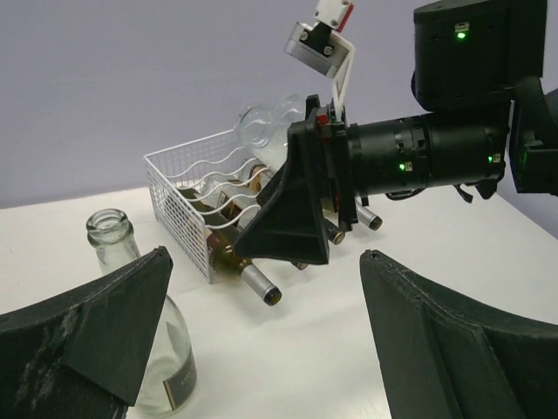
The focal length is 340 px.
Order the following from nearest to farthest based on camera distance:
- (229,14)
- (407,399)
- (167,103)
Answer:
(407,399), (229,14), (167,103)

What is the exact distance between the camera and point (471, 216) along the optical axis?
0.770m

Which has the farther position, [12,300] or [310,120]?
[12,300]

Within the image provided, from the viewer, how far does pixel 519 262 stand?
2.202 ft

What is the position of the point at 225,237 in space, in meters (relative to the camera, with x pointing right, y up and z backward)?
(-0.091, -0.039, -0.557)

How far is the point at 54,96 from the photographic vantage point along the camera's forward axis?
1.945ft

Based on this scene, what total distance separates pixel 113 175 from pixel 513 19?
72.5 centimetres

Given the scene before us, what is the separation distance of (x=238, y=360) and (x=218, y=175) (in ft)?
1.073

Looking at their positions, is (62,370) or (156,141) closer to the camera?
(62,370)

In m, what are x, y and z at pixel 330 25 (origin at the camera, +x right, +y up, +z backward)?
(0.032, 0.120, -0.216)

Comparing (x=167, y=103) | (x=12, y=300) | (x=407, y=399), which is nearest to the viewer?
(x=407, y=399)

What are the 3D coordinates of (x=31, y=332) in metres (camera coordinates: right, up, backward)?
(-0.049, -0.023, -0.067)

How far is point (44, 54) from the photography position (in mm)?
550

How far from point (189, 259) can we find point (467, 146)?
0.499 meters

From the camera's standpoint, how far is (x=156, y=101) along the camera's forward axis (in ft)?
2.164

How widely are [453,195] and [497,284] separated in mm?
272

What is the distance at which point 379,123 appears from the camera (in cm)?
25.5

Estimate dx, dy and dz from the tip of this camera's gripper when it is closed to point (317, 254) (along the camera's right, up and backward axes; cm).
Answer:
(3.3, -1.1, -10.0)

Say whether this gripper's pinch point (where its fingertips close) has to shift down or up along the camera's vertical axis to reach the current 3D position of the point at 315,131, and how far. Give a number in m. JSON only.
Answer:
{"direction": "up", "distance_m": 0.069}

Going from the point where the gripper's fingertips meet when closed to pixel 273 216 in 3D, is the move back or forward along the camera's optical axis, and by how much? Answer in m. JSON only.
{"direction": "forward", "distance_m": 0.100}

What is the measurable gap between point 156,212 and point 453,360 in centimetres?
66.2

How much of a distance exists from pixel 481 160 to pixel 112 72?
610mm

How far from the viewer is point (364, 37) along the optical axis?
2.369 ft

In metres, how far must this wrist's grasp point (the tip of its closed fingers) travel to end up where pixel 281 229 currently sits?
0.103

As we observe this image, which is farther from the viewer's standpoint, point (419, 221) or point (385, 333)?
point (419, 221)

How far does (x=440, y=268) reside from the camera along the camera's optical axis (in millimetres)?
644

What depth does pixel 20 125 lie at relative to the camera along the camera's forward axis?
603 millimetres
